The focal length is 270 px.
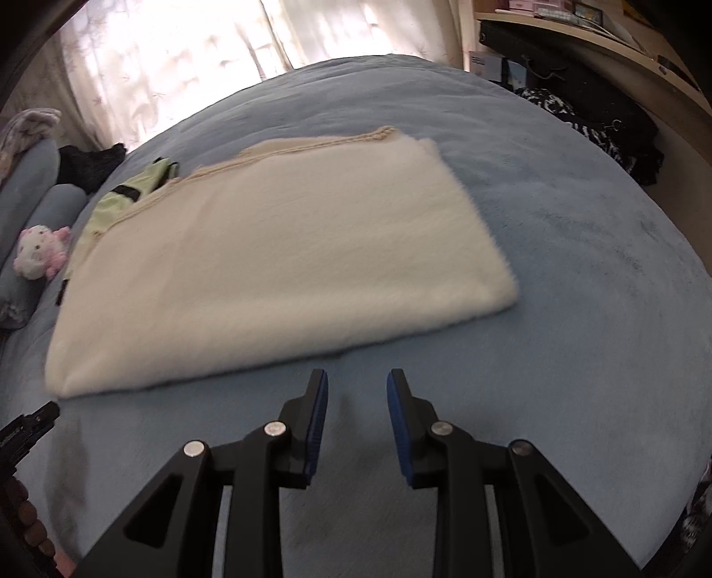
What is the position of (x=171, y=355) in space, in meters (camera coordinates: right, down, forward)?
(-0.133, 0.035, 0.161)

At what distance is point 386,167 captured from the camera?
242 millimetres

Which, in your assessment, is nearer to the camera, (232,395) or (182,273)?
(232,395)

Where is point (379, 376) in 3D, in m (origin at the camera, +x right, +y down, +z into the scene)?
(0.013, 0.040, 0.154)

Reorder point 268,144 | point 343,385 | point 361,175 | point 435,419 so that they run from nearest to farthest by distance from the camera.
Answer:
1. point 435,419
2. point 343,385
3. point 361,175
4. point 268,144

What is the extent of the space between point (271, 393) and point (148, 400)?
0.121m

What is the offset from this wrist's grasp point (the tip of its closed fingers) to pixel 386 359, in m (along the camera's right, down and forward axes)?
(0.016, -0.005, 0.030)

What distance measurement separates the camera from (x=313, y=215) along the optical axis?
214 millimetres

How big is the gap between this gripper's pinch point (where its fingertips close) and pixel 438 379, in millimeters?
49

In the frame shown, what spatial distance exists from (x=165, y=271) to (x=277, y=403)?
157 mm

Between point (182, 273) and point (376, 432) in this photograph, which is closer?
point (376, 432)

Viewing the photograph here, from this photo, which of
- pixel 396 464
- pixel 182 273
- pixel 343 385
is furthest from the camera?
pixel 182 273

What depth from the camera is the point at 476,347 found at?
0.152 metres

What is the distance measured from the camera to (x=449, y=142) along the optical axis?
296mm

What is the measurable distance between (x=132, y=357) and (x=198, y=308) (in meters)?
0.076

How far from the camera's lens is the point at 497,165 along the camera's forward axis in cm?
25.6

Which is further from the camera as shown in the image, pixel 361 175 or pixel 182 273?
pixel 361 175

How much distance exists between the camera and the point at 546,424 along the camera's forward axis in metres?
0.117

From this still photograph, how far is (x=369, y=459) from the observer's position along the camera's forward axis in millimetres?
128

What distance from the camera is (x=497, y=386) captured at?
0.137 metres

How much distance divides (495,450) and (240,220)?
0.244m

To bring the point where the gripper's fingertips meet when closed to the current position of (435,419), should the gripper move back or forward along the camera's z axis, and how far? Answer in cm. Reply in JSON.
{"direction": "back", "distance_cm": 4.4}

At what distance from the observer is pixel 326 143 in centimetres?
30.2

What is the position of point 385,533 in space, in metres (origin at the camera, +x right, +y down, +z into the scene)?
(0.014, 0.115, 0.103)

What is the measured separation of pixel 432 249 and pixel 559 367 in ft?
0.390

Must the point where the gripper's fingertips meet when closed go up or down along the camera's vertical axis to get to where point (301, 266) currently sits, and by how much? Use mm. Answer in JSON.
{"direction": "up", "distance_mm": 64}

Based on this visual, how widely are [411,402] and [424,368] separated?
6.3cm
